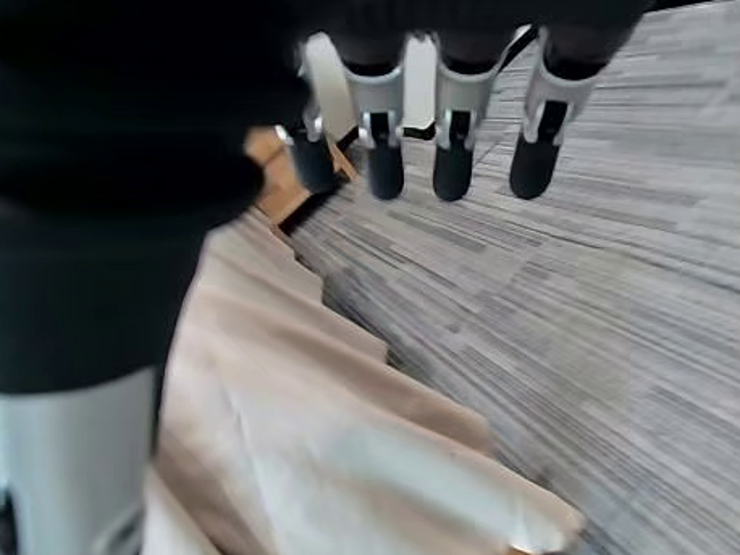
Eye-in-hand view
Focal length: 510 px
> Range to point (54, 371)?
6.9 centimeters
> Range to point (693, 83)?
105.4 centimeters
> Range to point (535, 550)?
49.6 centimeters
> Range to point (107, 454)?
7.9 centimeters
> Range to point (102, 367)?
7.2 centimeters
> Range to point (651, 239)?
85.1 centimeters
